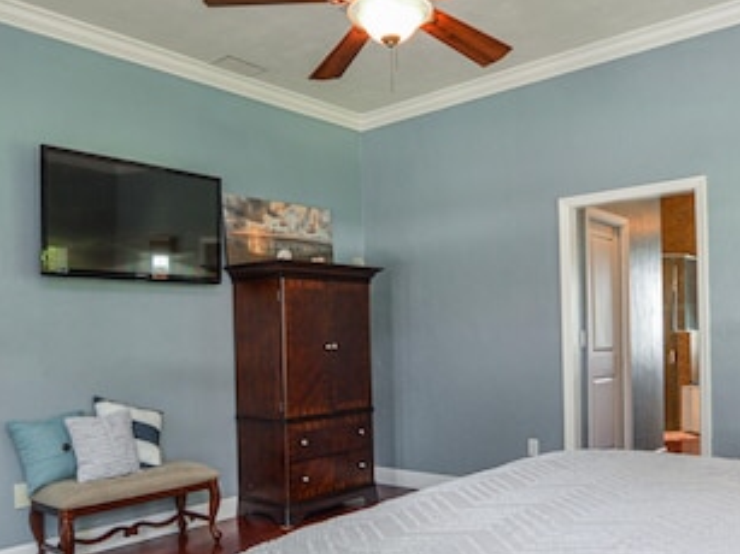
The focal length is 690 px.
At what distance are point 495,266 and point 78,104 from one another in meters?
2.84

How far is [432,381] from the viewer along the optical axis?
205 inches

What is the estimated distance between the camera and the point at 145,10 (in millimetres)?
3912

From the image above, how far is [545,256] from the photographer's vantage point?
15.4ft

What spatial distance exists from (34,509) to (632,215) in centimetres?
499

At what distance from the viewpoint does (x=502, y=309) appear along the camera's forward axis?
16.0ft

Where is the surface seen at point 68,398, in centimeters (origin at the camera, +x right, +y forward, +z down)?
(-168, 380, 69)

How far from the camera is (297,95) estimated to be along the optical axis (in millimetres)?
5185

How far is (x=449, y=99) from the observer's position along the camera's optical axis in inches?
205

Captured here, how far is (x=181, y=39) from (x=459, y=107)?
6.57 feet

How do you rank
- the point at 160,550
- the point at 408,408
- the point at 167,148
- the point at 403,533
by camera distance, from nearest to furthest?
the point at 403,533 < the point at 160,550 < the point at 167,148 < the point at 408,408

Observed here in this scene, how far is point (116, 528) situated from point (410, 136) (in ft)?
11.5

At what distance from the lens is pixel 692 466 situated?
2.43 meters

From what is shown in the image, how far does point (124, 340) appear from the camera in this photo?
4116 millimetres

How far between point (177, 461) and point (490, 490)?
2.68m

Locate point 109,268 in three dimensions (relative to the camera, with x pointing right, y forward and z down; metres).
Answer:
(-1.50, 4.03, -0.03)

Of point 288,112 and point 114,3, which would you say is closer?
point 114,3

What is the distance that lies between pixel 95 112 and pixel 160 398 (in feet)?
5.66

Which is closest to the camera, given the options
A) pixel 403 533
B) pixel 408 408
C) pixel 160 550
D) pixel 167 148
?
pixel 403 533

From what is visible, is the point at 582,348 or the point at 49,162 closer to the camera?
the point at 49,162

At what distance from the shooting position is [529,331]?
4715mm

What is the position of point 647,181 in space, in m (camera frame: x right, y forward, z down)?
(1.69, 4.25, -0.56)

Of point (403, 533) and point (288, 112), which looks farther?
point (288, 112)
